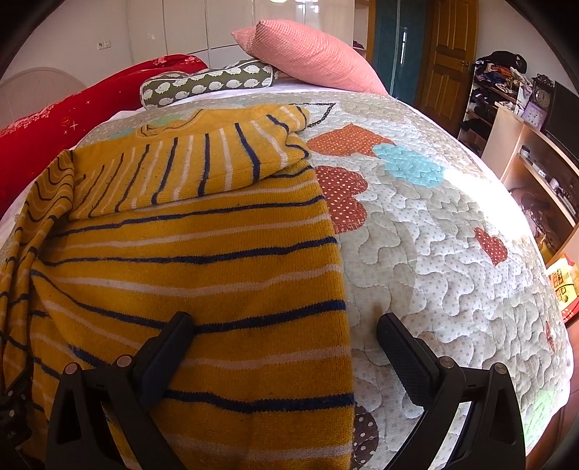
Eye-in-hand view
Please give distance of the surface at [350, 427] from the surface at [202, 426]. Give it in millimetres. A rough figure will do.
59
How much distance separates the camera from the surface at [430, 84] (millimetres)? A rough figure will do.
1690
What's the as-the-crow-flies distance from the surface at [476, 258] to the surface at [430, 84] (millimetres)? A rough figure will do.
3012
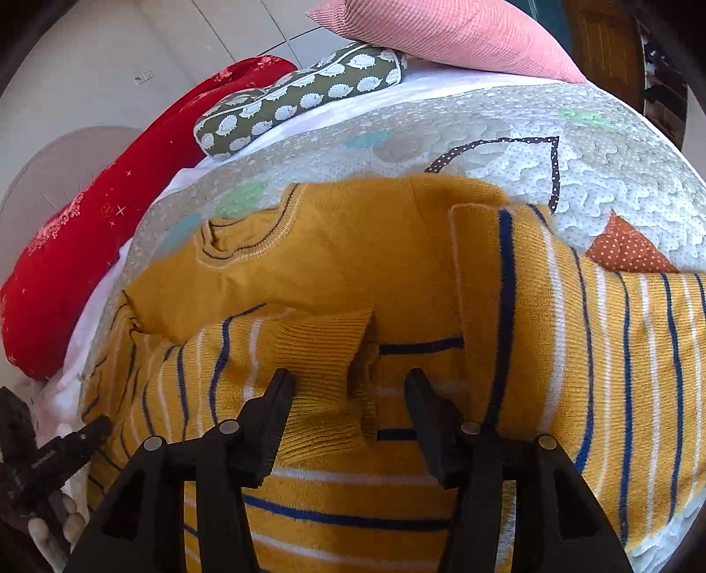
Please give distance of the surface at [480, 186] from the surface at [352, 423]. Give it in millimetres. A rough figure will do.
141
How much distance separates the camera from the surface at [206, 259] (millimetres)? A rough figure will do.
230
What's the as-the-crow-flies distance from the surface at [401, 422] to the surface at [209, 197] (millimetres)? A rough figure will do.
367
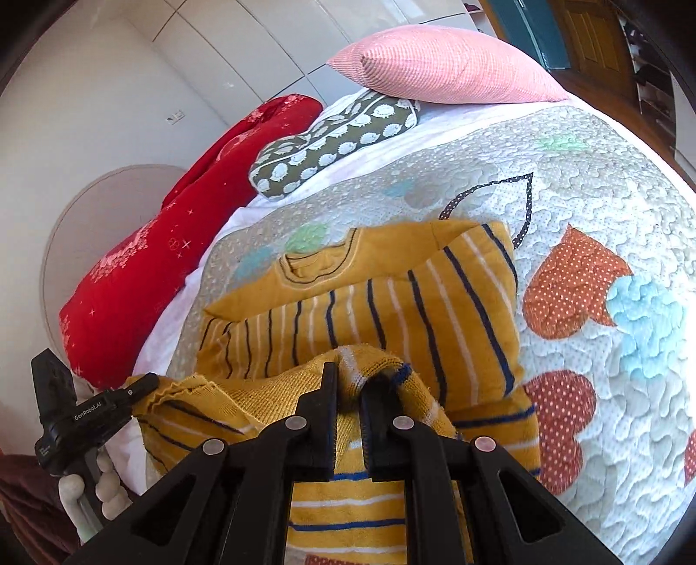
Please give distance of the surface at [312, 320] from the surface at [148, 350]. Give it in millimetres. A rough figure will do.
612
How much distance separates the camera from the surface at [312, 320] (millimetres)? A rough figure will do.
257
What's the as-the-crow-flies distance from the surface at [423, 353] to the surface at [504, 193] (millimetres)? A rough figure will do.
203
